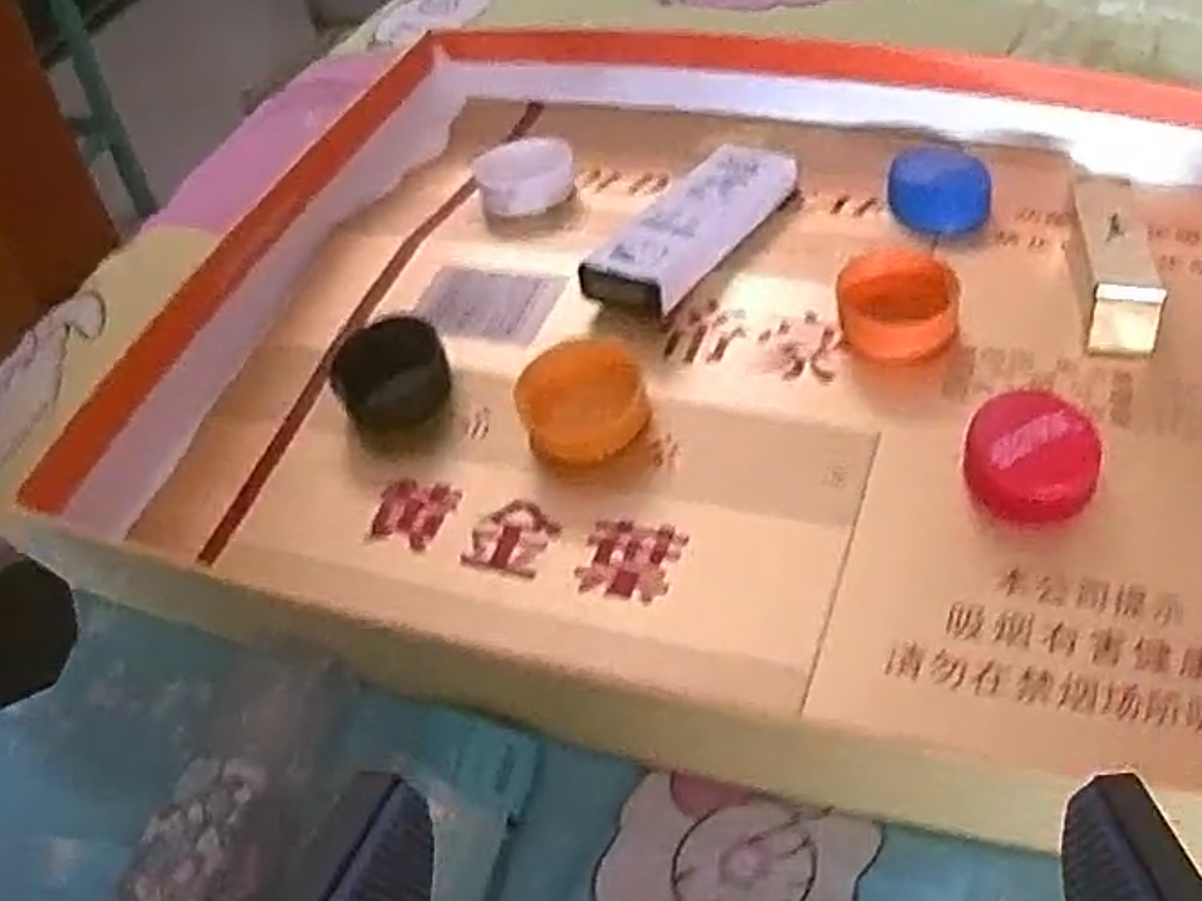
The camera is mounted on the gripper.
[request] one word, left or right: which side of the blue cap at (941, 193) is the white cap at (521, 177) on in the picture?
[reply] left
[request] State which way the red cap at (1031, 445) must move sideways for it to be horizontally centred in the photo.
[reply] left
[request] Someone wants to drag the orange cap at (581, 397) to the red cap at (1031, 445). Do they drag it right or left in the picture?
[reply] right
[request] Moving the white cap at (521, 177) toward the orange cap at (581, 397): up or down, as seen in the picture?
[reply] down
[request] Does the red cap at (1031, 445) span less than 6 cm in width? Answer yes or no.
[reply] yes
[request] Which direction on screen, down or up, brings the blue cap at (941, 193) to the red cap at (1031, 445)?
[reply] down
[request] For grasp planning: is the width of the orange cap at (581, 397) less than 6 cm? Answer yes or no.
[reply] yes
